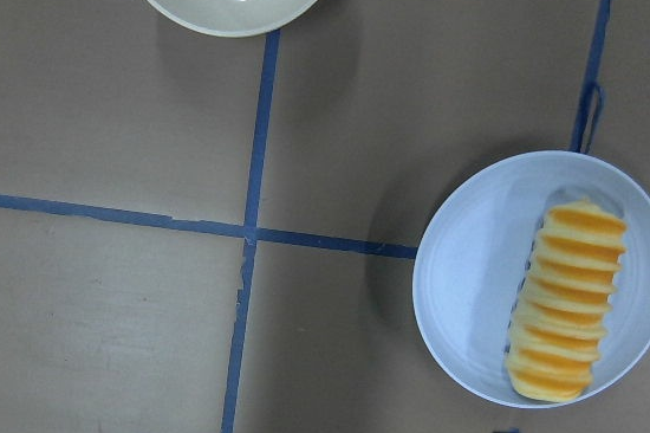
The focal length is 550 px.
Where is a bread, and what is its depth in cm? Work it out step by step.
Location: (561, 317)
Opposite edges: (539, 399), (592, 203)
Apparent size = √((592 - 539)² + (399 - 203)²) = 203 px
Real size ≈ 15.3 cm
Distance = focal length · real size / apparent size = 550 · 15.3 / 203 = 41.5 cm
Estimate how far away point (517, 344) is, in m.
0.427
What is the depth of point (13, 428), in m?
0.460
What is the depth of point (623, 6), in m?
0.410
